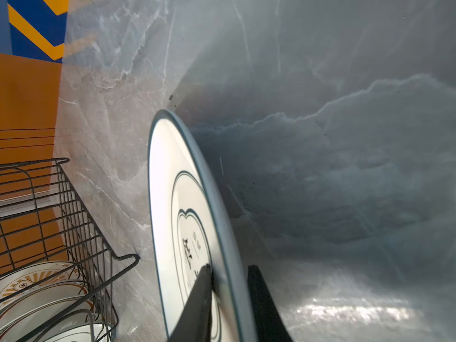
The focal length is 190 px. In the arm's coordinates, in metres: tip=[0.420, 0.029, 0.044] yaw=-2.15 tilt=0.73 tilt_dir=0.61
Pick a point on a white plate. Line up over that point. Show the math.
White plate: pixel (193, 238)
Going straight down, the gripper lands at: (263, 244)
Error right in the image ≈ -0.041 m
Error up in the image ≈ -0.002 m
Image right, in the arm's axes = (cos(yaw), sin(yaw)) = (cos(-2.15), sin(-2.15)) = (-0.547, -0.837)
Image up, in the arm's axes = (-sin(yaw), cos(yaw)) = (0.837, -0.547)
Move = error right × image right + error up × image up = -0.041 × (-0.547, -0.837) + (-0.002) × (0.837, -0.547) = (0.021, 0.035) m
Goal = tip + move = (0.420, 0.029) + (0.021, 0.035) = (0.441, 0.064) m
Distance to move = √(0.021² + 0.035²) = 0.041 m
Lined up before moving (within 0.02 m)? 0.041 ≥ 0.02, so no
